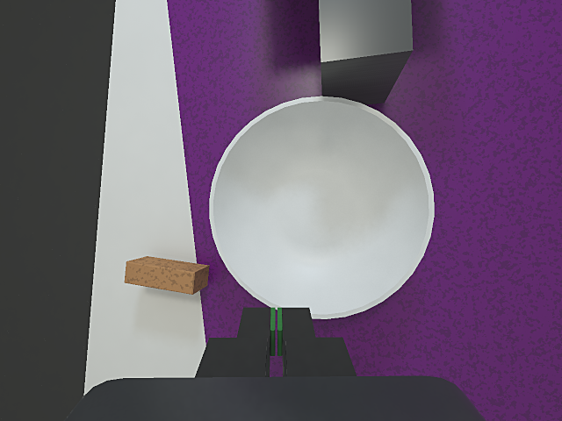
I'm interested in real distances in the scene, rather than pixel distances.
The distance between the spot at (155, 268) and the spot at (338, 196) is 15.0cm.
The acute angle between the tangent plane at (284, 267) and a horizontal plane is 40°.
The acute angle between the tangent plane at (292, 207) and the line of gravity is 90°.
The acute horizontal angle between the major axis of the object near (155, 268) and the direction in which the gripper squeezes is 6°.
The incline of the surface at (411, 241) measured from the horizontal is 60°.
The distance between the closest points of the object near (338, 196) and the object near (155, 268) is 3.1cm.
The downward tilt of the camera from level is 80°.
